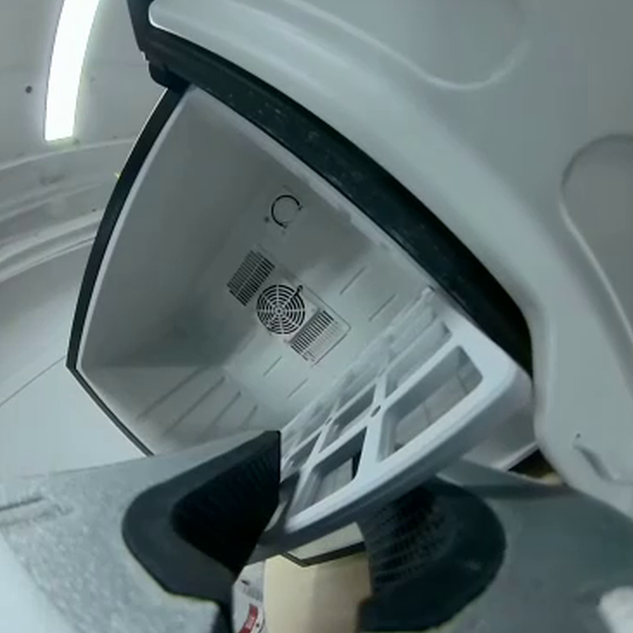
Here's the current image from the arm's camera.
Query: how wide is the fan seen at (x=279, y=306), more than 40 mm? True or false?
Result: true
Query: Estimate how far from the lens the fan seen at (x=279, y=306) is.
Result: Roughly 412 mm.
